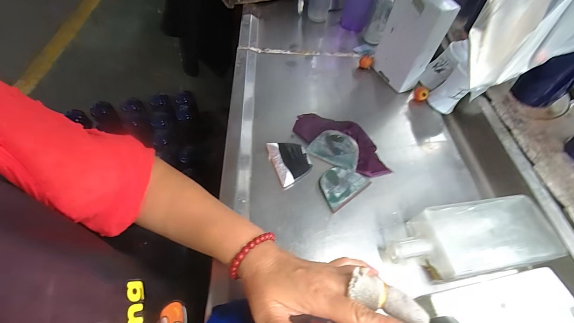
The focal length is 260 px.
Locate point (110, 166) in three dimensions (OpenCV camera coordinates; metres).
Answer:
(-0.177, 0.005, 0.267)

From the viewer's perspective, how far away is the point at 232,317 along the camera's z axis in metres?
0.272

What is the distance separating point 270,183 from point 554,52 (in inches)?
17.49

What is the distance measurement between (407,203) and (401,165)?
71 mm

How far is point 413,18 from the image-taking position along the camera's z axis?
1.554 feet

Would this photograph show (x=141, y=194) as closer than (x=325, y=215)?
Yes

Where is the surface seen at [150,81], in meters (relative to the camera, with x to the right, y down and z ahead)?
(-0.804, -0.470, 1.553)

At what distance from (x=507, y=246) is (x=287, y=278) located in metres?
0.303

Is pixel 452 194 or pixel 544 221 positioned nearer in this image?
pixel 544 221

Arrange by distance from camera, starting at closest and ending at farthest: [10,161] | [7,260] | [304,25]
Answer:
[7,260]
[10,161]
[304,25]

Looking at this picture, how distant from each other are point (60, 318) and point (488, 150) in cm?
61.2

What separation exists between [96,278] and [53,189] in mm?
81

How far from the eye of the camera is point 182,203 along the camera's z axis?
300mm

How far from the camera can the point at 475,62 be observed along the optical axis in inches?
13.53

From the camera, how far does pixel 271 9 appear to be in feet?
2.385

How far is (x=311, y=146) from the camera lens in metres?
0.455

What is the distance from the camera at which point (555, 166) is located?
44.4 cm

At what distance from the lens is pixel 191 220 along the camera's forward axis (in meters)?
0.292

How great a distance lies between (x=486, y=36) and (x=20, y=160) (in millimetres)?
484

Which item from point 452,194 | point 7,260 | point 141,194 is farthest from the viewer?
point 452,194

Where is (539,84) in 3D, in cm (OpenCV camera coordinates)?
(47.6, -14.6, 49.9)

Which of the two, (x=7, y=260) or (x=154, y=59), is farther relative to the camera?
(x=154, y=59)

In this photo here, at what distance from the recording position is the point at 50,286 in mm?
175
